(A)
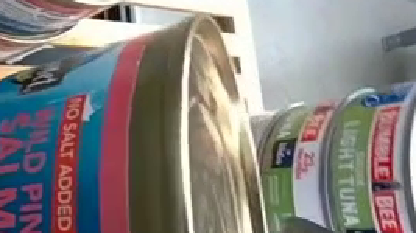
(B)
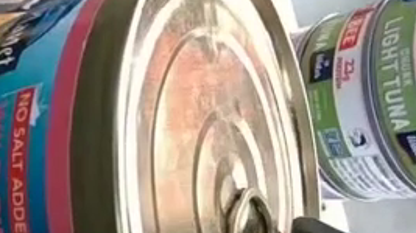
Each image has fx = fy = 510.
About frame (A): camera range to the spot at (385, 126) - 19.9 cm.
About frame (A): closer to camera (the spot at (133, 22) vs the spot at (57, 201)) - The spot at (57, 201).
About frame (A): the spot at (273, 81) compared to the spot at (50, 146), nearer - The spot at (50, 146).
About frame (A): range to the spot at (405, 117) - 19.8 cm.
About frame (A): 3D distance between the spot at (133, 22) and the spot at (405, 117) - 15.0 cm.
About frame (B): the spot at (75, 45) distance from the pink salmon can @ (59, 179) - 2.0 cm.
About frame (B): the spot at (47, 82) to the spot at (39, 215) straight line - 2.0 cm.
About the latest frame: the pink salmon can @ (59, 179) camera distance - 6.7 cm.
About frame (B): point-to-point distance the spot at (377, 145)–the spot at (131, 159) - 14.8 cm.
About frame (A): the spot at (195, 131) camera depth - 8.8 cm.
